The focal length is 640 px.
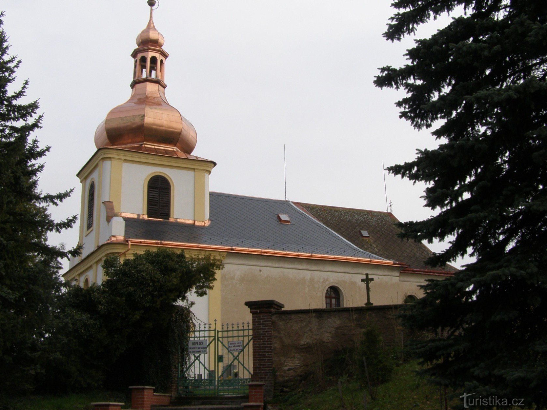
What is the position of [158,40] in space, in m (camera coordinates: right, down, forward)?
(-5.48, -7.83, 30.27)

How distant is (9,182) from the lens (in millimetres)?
12056

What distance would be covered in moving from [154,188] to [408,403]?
55.7ft

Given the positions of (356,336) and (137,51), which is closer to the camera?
(356,336)

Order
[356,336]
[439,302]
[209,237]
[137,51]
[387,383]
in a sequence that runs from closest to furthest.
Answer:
[439,302], [387,383], [356,336], [209,237], [137,51]

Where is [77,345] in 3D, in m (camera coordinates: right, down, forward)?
(-4.62, 3.32, 14.91)

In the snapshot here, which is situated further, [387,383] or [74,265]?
[74,265]

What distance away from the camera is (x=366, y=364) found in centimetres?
1221

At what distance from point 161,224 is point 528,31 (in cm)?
1892

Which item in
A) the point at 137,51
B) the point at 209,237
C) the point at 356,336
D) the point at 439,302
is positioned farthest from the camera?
the point at 137,51

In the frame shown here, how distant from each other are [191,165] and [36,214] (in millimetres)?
14032

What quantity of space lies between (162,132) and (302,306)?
372 inches

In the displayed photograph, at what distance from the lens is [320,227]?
95.4ft

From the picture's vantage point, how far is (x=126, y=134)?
88.1ft

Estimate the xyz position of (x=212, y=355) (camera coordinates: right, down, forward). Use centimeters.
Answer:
(-208, 518, 2182)

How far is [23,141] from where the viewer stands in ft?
41.0

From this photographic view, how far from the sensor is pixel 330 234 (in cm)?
2864

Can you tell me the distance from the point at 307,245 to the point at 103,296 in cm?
1235

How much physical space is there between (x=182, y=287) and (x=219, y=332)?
1.54 metres

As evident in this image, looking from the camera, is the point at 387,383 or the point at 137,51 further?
the point at 137,51

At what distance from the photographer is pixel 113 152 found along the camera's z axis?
25.4 metres

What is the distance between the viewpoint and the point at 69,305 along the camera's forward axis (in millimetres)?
15773

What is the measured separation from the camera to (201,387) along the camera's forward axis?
50.3ft
